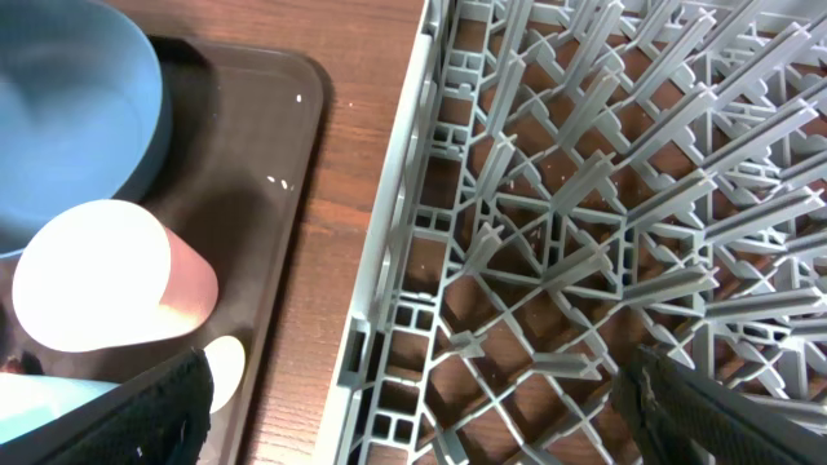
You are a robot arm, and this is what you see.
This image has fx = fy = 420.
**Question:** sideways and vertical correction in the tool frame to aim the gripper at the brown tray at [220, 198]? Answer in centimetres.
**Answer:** Move 14.2 cm left and 3.6 cm down.

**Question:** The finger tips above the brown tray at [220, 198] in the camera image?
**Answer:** No.

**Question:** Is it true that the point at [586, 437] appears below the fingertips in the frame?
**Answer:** Yes.

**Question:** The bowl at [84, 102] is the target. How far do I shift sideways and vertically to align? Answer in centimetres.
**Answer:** 26.1 cm left and 2.7 cm up, roughly.

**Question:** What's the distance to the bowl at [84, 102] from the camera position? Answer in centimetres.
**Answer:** Close to 33.1 cm.

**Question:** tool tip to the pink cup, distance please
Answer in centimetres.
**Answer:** Close to 18.1 cm.

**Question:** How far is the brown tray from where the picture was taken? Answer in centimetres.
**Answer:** I'd say 31.0 cm.

